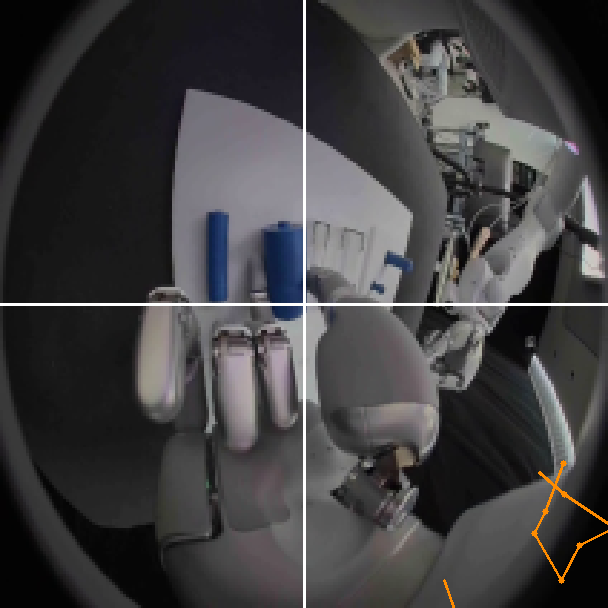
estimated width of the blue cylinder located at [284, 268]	0.031 m
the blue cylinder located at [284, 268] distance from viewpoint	0.120 m
